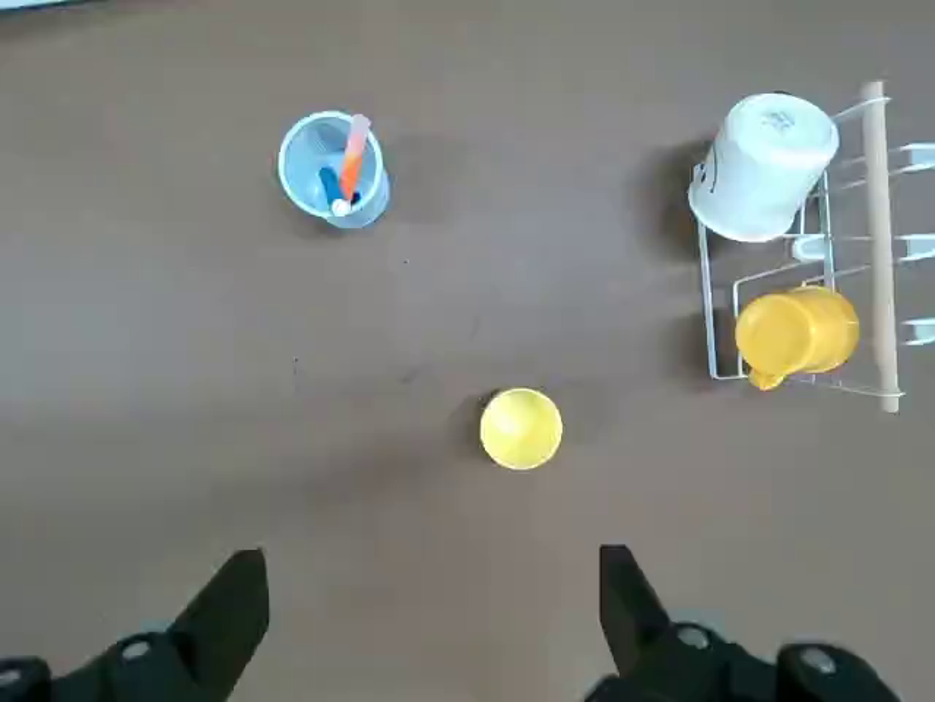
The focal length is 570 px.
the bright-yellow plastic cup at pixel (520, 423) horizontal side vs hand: Right
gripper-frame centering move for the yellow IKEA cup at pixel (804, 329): Right: 26.7 cm, then up: 4.0 cm
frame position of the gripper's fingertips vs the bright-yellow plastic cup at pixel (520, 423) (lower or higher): Lower
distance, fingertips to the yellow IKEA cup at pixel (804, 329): 39.3 cm
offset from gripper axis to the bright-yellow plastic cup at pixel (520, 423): Right: 5.7 cm, then down: 5.7 cm
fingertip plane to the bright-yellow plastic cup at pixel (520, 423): 38.6 cm
